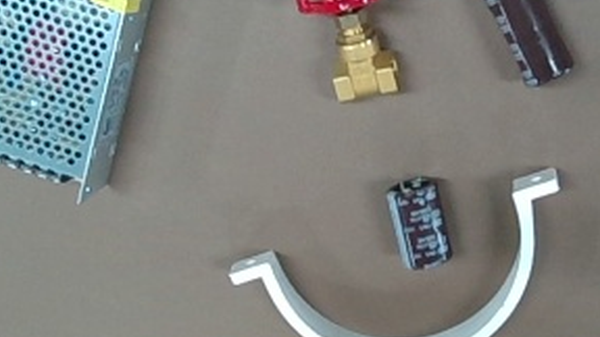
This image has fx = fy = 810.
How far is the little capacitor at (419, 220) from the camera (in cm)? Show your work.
Actual size ≈ 5.0 cm
Endpoints: (411, 180), (428, 266)
Apparent size = √((428 − 411)² + (266 − 180)²) = 88 px
Distance from the camera = focal length × actual size / apparent size = 810 × 5.0 / 88 = 46.0 cm
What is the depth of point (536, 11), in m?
0.43
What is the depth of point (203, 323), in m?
0.51
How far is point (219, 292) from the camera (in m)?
0.51
